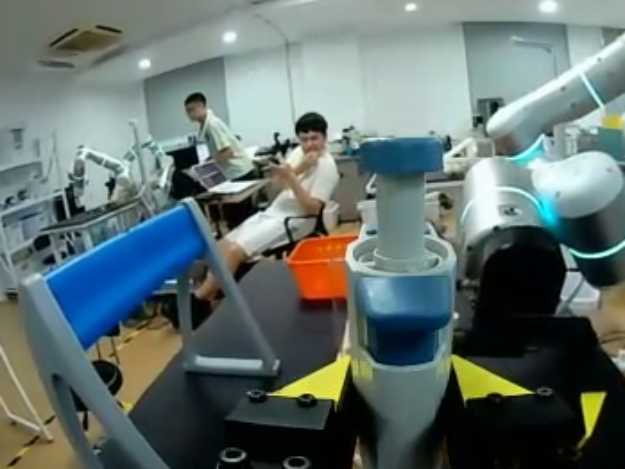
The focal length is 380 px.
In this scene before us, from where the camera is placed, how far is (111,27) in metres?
3.286

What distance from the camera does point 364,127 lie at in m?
5.343

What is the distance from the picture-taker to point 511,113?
694 millimetres

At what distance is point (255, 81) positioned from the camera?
18.322 ft

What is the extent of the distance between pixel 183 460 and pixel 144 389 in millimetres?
1700

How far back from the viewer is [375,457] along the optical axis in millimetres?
93

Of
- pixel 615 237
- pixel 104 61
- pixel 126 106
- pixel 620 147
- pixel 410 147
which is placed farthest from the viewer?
pixel 126 106

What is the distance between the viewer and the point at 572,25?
13.841 feet

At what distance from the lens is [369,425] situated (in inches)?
3.59

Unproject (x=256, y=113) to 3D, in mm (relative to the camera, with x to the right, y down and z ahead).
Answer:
(-921, -1856, 5721)

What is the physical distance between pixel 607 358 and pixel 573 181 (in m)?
0.261

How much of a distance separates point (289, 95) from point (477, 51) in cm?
291.4

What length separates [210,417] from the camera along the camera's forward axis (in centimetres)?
46.7

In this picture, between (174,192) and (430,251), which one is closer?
(430,251)

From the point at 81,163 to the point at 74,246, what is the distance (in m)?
2.281

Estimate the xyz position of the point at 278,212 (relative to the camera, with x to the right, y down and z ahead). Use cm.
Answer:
(-23.2, -14.8, 257.6)

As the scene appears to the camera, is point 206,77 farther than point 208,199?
Yes

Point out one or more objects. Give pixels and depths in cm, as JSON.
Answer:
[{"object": "pipette", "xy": [398, 364], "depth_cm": 8.2}]
